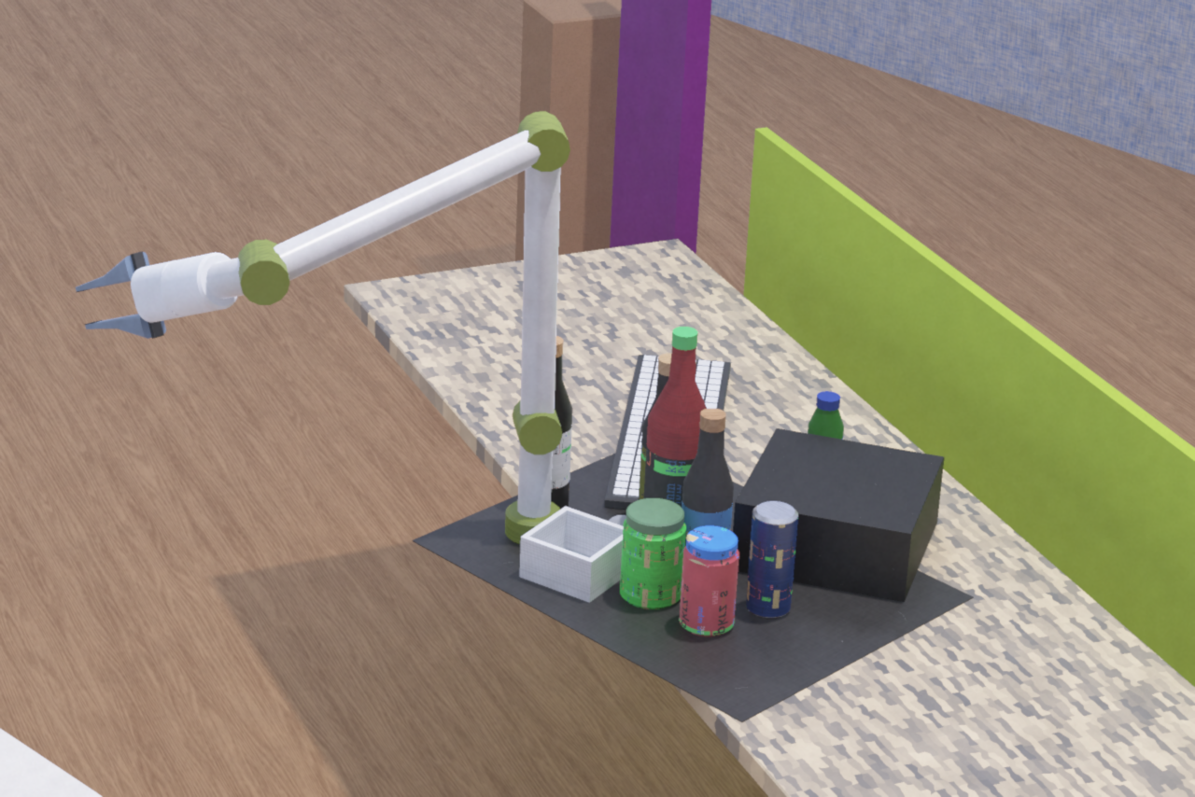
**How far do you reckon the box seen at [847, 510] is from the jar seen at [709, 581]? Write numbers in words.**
Twenty-three centimetres.

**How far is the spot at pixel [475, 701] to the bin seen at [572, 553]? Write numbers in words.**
One hundred four centimetres.

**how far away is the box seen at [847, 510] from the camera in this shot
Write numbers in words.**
Three hundred forty-one centimetres.

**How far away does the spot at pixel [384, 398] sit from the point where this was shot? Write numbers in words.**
Five hundred twenty-eight centimetres.

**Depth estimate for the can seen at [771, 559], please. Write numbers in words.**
Three hundred thirty-two centimetres.

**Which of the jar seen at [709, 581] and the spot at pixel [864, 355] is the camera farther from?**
The spot at pixel [864, 355].

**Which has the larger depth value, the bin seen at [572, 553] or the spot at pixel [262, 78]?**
The spot at pixel [262, 78].

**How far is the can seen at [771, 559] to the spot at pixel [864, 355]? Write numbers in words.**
Eighty-nine centimetres.

